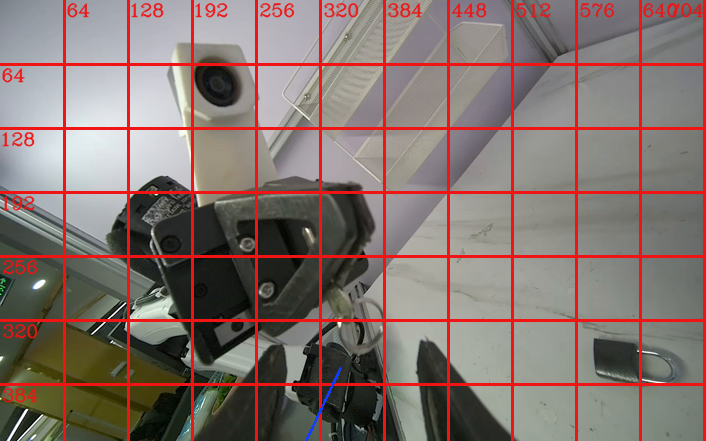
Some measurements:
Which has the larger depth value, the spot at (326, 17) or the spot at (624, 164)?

The spot at (326, 17)

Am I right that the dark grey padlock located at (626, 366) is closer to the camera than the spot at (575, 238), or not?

Yes

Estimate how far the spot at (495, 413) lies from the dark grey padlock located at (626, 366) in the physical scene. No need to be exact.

13 centimeters

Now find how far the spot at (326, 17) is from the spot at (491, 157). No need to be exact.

45 centimeters

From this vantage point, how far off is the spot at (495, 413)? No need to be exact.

28 centimeters

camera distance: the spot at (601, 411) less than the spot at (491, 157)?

Yes

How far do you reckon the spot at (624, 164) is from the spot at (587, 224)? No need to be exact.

9 centimeters

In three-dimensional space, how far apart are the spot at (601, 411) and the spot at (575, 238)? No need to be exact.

18 centimeters

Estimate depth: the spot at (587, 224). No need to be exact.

32 centimeters

